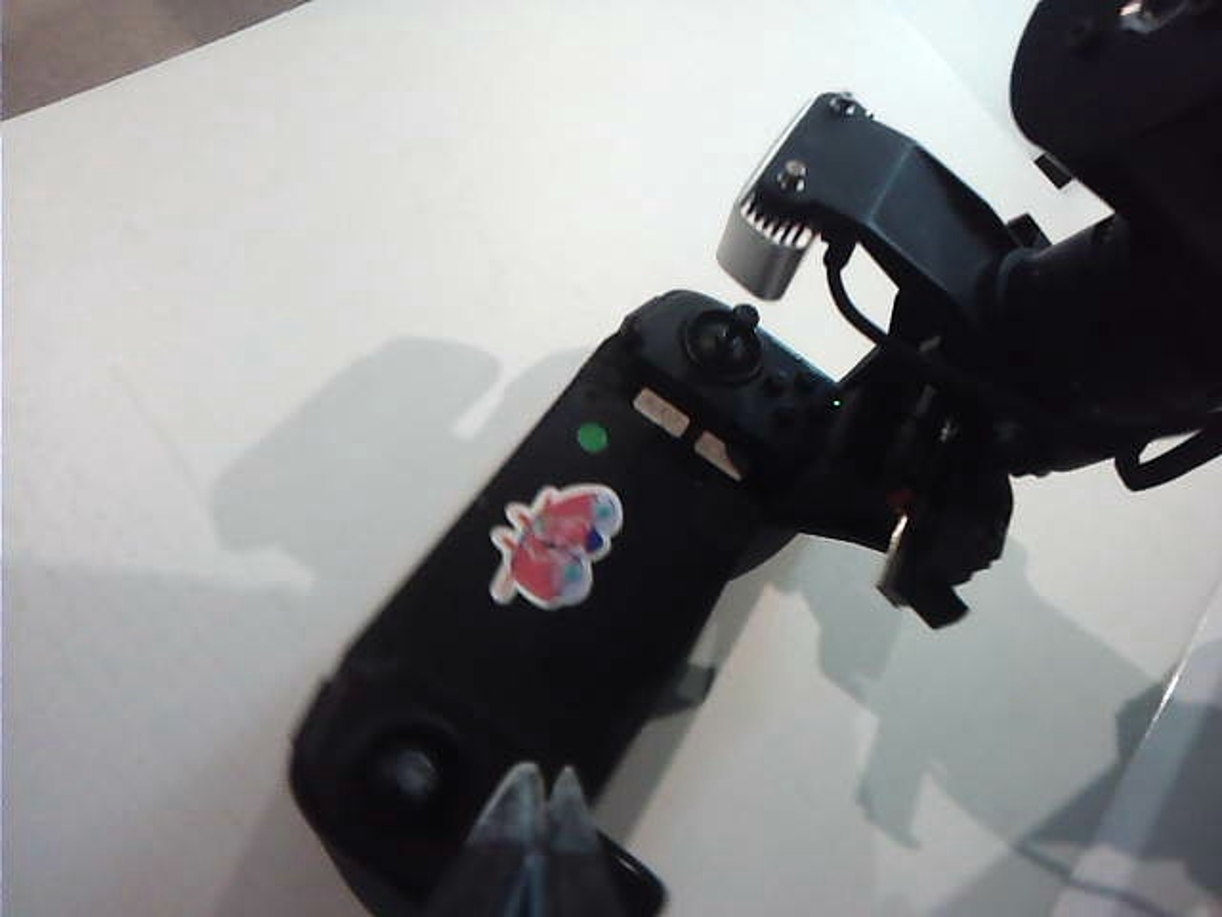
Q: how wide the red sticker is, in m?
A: 0.036 m
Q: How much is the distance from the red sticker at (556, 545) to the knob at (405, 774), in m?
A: 0.079 m
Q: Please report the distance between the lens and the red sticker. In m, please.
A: 0.265 m
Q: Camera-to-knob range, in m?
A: 0.216 m
